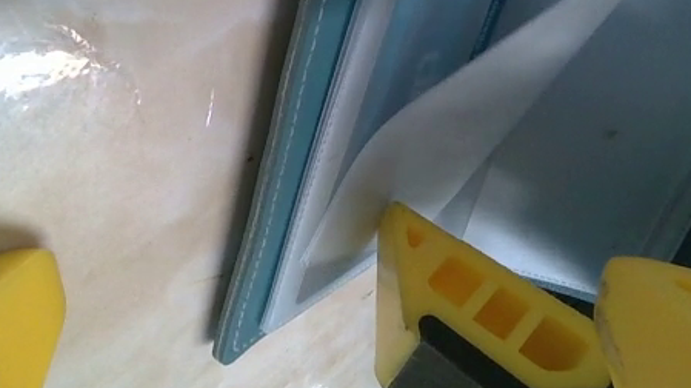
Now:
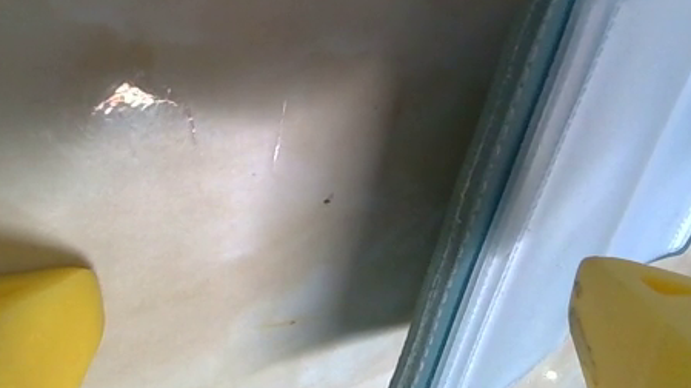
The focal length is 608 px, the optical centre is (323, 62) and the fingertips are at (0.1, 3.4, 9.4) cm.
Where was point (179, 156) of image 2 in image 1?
[125, 127]
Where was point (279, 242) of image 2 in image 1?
[211, 200]
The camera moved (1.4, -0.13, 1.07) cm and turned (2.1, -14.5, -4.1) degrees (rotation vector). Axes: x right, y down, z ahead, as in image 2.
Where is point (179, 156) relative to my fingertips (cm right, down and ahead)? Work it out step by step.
In image 1: (125, 127)
Lens distortion: small
Without the rotation = (125, 127) rotated by (-2.1, 14.5, 4.1) degrees = (280, 138)
Disparity in x = 280 − 179 = 101 px
Pixels from centre = 280 − 323 = -43 px
Depth = (focal length × move right − pixels from centre × move ahead) ÷ disparity = (608 × 1.4 − (-43) × 1.07) ÷ 101 = (851.2 − (-46.01)) ÷ 101 = 897.21 ÷ 101 = 8.9 cm
Right of the camera = (x − centre x) × depth ÷ focal length = (179 − 323) × 8.9 ÷ 608 = -2.1 cm
Down from the camera = (y − centre y) × depth ÷ focal length = (156 − 62) × 8.9 ÷ 608 = 1.4 cm
From the fingertips = (right, down, depth) − fingertips = (-2.1, 1.4, 8.9) − (0.1, 3.4, 9.4) = (-2.2, -2.0, -0.5) cm
Between the fingers? no
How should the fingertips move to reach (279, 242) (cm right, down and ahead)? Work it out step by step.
In image 1: (211, 200)
Lens distortion: small
Without the rotation = (211, 200) rotated by (-2.1, 14.5, 4.1) degrees = (355, 218)
Disparity in x = 355 − 279 = 76 px
Pixels from centre = 355 − 323 = 32 px
Depth = (focal length × move right − pixels from centre × move ahead) ÷ disparity = (608 × 1.4 − 32 × 1.07) ÷ 76 = (851.2 − 34.24) ÷ 76 = 816.96 ÷ 76 = 10.7 cm
Right of the camera = (x − centre x) × depth ÷ focal length = (279 − 323) × 10.7 ÷ 608 = -0.8 cm
Down from the camera = (y − centre y) × depth ÷ focal length = (242 − 62) × 10.7 ÷ 608 = 3.2 cm
From the fingertips = (right, down, depth) − fingertips = (-0.8, 3.2, 10.7) − (0.1, 3.4, 9.4) = (-0.9, -0.2, 1.3) cm
Between the fingers? maybe
